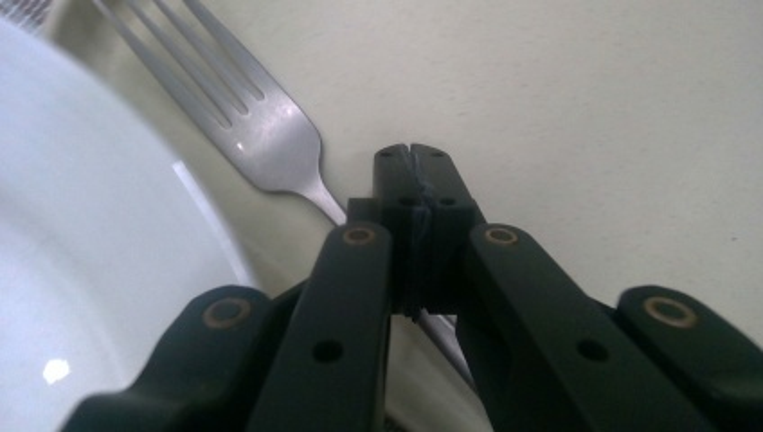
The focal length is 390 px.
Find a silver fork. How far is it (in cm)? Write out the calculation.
Position in the image: (247, 116)
Endpoints: (200, 127), (265, 70)
Span in the image = √((265 − 200)² + (127 − 70)²) = 86 px
Actual span ≈ 2.3 cm
Distance = focal length × actual span / span in the image = 390 × 2.3 / 86 = 10.4 cm
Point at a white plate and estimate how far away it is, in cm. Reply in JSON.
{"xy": [117, 247], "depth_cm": 7.9}
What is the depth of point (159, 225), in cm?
7.7
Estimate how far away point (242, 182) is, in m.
0.11
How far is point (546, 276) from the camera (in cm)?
6.8
